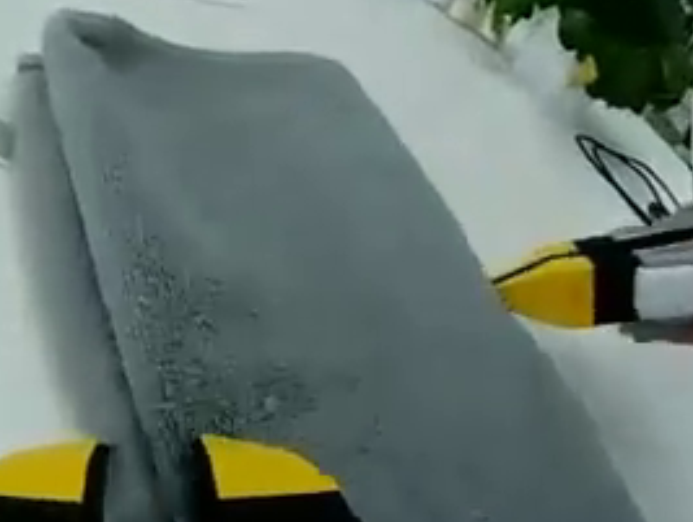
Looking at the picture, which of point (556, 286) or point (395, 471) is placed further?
point (556, 286)

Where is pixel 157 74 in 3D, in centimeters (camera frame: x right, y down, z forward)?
(-7.5, -7.6, 20.5)

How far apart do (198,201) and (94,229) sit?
0.036 metres

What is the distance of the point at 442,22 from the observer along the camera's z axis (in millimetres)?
732

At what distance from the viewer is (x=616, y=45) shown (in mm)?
609

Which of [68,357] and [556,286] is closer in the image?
[68,357]

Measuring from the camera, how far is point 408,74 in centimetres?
46.3

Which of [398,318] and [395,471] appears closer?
[395,471]

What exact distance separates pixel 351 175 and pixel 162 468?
15.6cm

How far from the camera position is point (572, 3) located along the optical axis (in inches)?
24.32

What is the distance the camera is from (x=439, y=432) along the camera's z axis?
0.561 ft

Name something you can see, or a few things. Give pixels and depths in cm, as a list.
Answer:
- grey towel (325,341): 16.8 cm

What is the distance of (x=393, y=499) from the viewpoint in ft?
0.476

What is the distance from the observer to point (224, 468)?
94mm

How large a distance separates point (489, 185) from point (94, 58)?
0.281 metres

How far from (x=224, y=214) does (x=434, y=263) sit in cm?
9.6

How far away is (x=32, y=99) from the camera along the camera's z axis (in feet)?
0.634

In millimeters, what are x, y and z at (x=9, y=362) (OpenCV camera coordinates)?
(-87, 30, 124)
